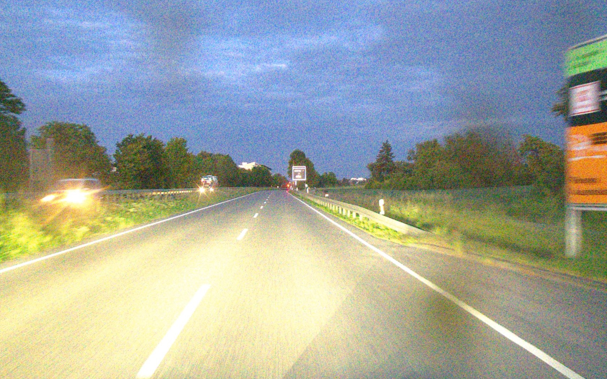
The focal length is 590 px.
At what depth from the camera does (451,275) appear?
33.8ft

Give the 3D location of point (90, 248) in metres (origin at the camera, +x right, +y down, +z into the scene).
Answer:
(-4.97, 1.31, 13.56)

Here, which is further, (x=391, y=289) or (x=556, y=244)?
(x=556, y=244)

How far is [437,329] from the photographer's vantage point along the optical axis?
6.39 meters

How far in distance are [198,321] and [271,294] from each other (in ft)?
6.02

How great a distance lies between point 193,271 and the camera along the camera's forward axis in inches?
408

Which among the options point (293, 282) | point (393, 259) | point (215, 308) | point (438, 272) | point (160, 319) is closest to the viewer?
point (160, 319)

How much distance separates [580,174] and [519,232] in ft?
16.4

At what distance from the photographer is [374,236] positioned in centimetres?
1796

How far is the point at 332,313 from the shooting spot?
7.01m

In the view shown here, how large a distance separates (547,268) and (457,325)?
4437 millimetres

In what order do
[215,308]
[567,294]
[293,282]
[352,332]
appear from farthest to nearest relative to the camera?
[293,282], [567,294], [215,308], [352,332]

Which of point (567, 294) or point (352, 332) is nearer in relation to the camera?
point (352, 332)

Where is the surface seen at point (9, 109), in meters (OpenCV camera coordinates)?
(-21.13, -5.51, 41.74)

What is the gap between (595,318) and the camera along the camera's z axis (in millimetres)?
6962

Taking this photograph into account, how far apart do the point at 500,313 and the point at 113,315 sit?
463 cm

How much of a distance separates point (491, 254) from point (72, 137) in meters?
76.5

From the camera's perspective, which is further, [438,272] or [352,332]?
[438,272]

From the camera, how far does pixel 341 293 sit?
27.5ft

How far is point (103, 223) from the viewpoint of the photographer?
1856 centimetres

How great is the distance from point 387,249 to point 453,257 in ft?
6.90

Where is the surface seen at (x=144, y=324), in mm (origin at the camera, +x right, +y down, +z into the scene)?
(-1731, 1403, 6347)

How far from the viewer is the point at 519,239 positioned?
15.2 m
